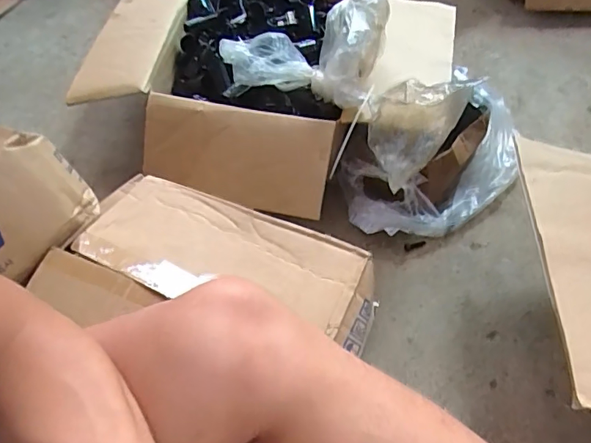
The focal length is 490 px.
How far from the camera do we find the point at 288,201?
2.190 ft

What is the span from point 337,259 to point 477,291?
0.733ft

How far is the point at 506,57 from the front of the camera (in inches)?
34.73

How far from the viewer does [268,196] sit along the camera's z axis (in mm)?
672

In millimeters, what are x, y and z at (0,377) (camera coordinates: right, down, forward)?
(-183, 97, 317)

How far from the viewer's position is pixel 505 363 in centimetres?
57.5

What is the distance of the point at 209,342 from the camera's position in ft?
1.18

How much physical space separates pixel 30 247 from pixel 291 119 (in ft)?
1.11

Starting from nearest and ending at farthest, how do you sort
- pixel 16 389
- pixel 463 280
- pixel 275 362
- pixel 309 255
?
pixel 16 389 < pixel 275 362 < pixel 309 255 < pixel 463 280

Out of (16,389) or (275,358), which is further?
(275,358)

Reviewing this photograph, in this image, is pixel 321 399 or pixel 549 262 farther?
pixel 549 262

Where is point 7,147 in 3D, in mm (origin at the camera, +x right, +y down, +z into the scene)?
(-294, -76, 514)

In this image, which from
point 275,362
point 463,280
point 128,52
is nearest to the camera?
point 275,362

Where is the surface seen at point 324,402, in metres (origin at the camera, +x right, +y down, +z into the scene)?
(0.023, 0.138, 0.378)

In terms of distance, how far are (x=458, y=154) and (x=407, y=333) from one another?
0.26 metres

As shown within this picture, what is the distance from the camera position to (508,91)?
819 mm

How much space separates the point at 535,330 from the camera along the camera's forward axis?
0.60 meters

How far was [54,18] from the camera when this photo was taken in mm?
1109

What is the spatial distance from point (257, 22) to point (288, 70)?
0.12m

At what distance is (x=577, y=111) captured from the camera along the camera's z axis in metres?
0.80

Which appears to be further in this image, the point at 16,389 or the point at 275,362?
the point at 275,362

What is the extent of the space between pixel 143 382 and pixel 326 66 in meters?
0.45

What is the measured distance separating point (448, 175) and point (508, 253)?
0.445ft
